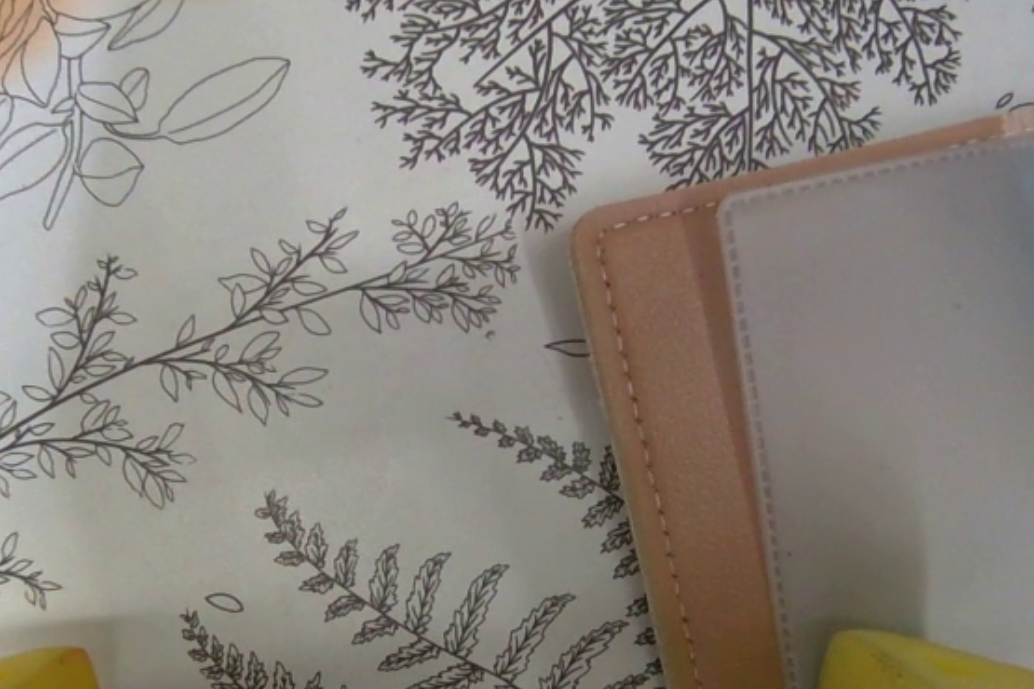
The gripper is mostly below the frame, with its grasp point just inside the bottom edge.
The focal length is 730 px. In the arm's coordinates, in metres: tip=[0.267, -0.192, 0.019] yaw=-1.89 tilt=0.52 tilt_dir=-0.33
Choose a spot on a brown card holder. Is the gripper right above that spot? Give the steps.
Brown card holder: at (647, 252)
Spot straight below the gripper: (457, 664)
Gap right in the picture ≈ 0.026 m
Gap up in the picture ≈ 0.055 m
Picture right, in the arm's axes = (cos(yaw), sin(yaw)) = (cos(-1.89), sin(-1.89)) = (-0.314, -0.949)
Picture up, in the arm's axes = (-sin(yaw), cos(yaw)) = (0.949, -0.314)
Move = gap right · picture right + gap up · picture up = 0.026 · (-0.314, -0.949) + 0.055 · (0.949, -0.314) = (0.044, -0.042) m
New position = tip + move = (0.267, -0.192) + (0.044, -0.042) = (0.311, -0.234) m
Length of the move = √(0.044² + (-0.042)²) = 0.061 m
Lined up (within 0.02 m)? 0.061 ≥ 0.02, so no
